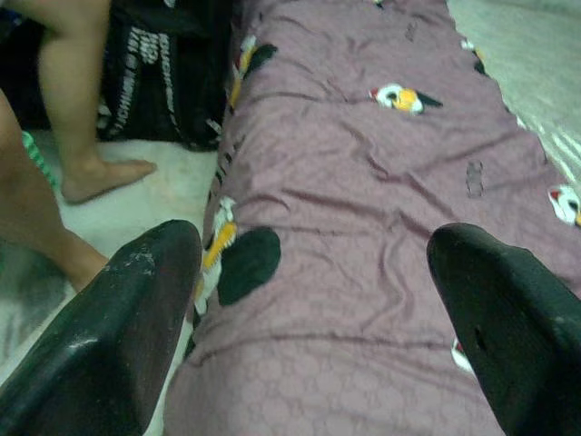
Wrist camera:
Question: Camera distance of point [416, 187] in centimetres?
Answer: 50.8 centimeters

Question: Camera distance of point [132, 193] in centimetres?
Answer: 96.8 centimeters

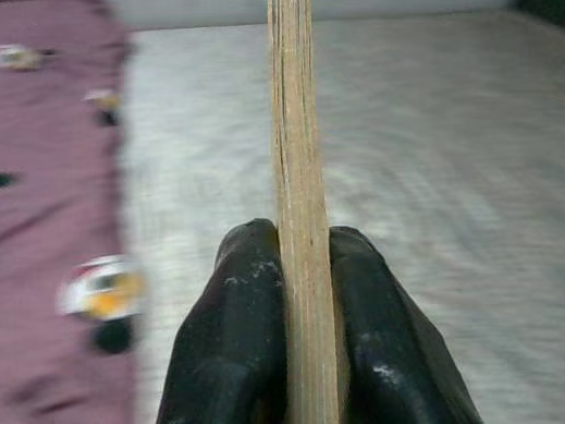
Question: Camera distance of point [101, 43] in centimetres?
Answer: 102.3 centimeters

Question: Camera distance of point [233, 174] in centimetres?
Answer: 70.7 centimeters

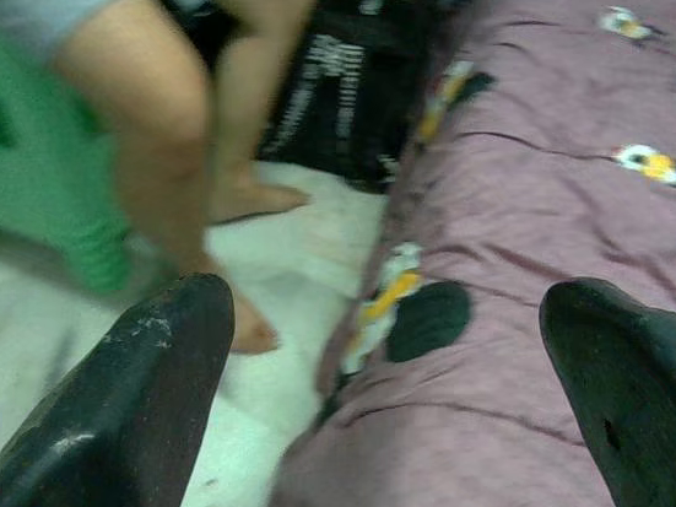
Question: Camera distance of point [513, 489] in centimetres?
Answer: 33.7 centimeters

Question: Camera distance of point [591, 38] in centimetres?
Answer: 93.3 centimeters

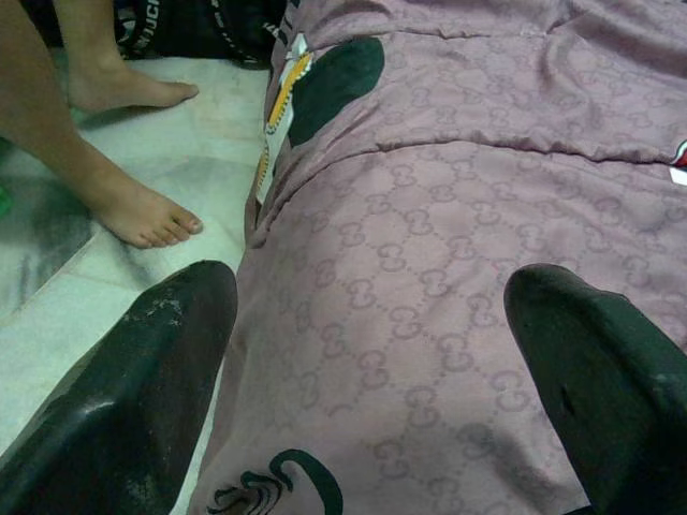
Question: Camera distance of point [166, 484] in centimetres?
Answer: 6.7 centimeters

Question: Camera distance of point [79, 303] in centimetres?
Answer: 65.4 centimeters

